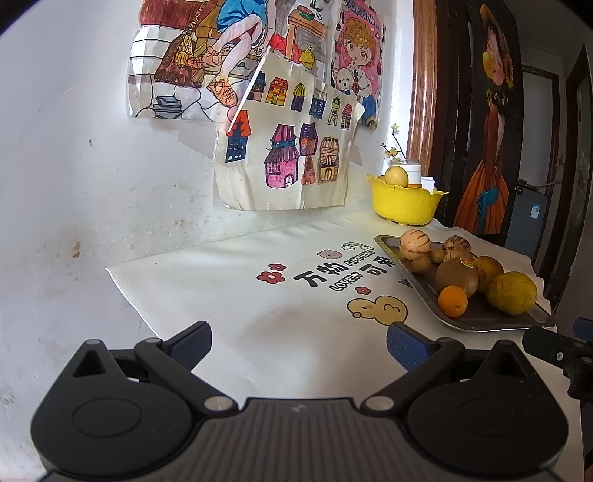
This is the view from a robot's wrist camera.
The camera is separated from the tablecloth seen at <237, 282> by 293 mm.
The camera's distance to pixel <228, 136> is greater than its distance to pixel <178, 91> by 83 mm.
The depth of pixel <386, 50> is 602 mm.
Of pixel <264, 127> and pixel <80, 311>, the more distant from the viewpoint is pixel <264, 127>.
